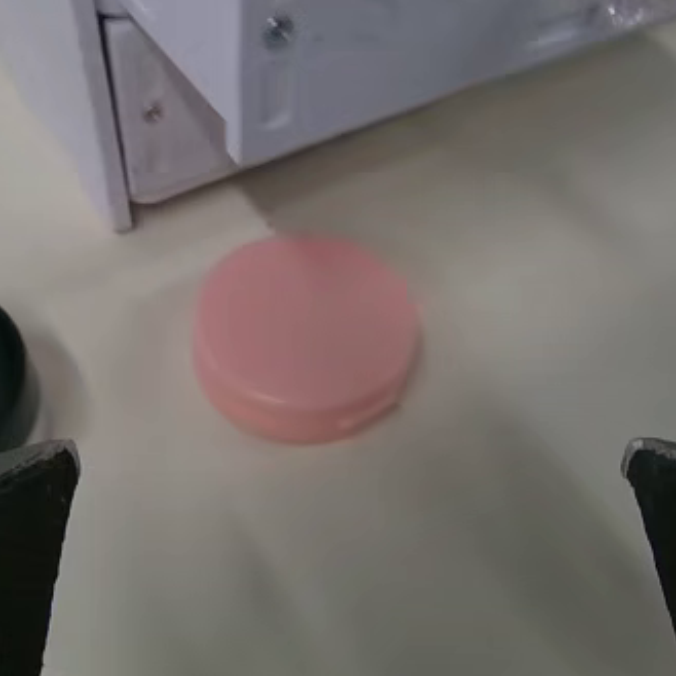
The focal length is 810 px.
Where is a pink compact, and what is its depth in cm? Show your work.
Position in the image: (309, 329)
Edges: (194, 340), (418, 340)
Size in the image = 418 - 194 = 224 px
True size ≈ 5.4 cm
Distance = focal length · true size / size in the image = 810 · 5.4 / 224 = 19.5 cm
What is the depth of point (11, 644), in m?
0.08
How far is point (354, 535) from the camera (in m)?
0.18
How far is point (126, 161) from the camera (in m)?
0.21
